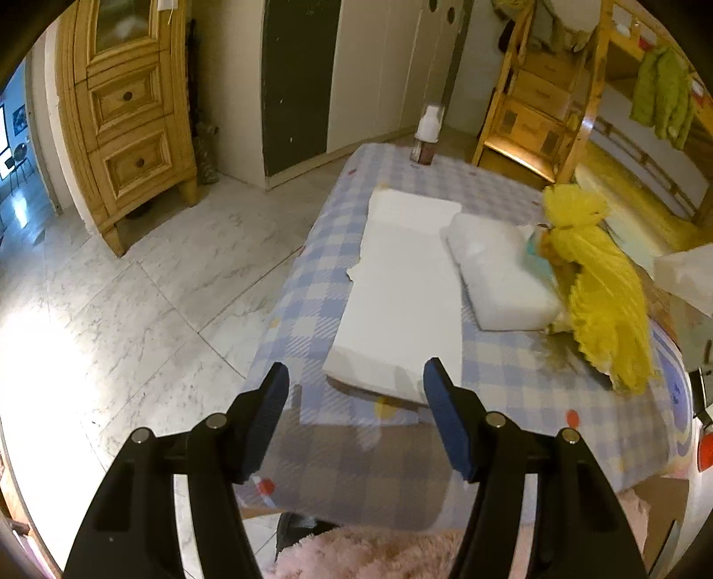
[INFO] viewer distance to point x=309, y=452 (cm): 12.0
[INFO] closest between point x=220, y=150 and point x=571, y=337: point x=571, y=337
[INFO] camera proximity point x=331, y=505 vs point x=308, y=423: point x=331, y=505
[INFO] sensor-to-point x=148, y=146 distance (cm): 59.6
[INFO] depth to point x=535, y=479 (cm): 11.1
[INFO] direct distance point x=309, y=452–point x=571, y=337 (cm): 22.3
